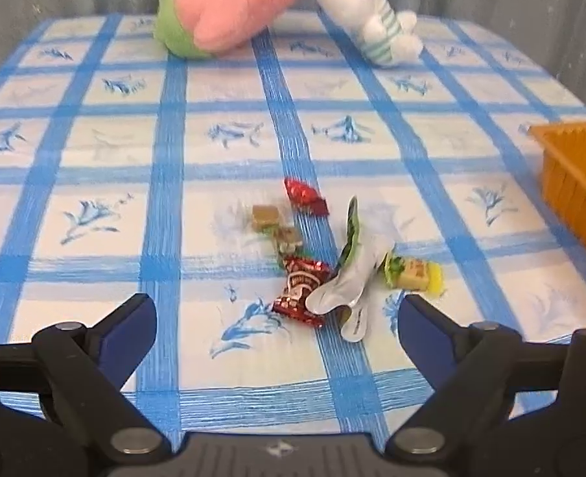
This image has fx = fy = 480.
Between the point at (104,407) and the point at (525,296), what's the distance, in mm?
343 mm
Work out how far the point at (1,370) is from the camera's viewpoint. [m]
0.08 m
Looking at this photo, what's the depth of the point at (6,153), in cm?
40 cm
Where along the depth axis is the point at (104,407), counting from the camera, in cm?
7 cm
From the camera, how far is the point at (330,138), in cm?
46 cm
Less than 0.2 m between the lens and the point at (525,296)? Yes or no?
no
